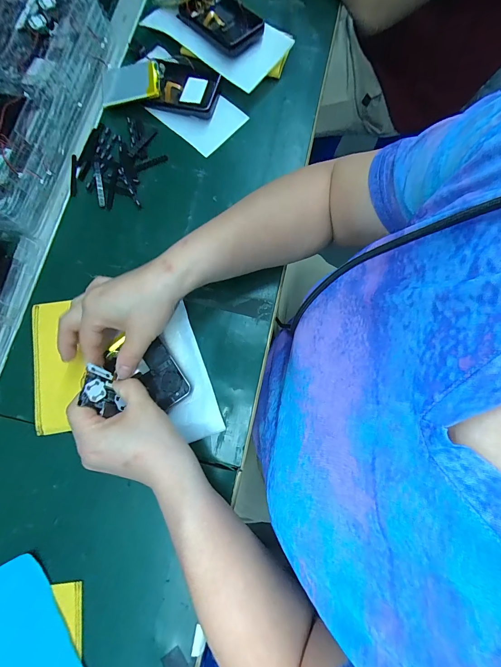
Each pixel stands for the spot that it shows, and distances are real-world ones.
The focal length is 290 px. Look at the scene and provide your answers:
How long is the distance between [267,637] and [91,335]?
11.50 inches

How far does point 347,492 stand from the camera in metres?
0.183

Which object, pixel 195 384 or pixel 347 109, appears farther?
pixel 347 109

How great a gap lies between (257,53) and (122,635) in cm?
74.4

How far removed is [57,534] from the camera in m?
0.319

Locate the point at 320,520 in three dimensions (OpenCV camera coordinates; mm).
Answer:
(47, 125, 197)

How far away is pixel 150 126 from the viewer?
1.364ft

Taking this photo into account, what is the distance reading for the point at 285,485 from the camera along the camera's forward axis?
0.754 ft

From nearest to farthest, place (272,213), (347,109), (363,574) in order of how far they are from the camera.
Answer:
(363,574) < (272,213) < (347,109)

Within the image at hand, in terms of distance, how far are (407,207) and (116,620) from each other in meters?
0.476

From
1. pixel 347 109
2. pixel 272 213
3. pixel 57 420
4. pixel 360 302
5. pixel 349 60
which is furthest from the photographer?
pixel 347 109

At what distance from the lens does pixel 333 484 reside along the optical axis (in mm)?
194

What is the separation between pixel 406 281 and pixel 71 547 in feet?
1.365

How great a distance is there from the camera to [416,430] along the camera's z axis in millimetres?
165

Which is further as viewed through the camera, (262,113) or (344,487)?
(262,113)

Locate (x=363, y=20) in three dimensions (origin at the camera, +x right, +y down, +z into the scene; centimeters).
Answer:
(19.2, -53.5, 50.3)

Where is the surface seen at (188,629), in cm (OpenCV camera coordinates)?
(-6.4, 30.8, 30.6)

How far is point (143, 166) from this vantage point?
401mm

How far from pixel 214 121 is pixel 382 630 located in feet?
1.762

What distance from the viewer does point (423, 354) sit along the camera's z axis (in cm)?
17.3

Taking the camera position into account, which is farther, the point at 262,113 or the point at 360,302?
the point at 262,113

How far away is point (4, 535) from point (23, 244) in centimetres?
33.0

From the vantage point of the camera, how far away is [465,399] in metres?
0.149
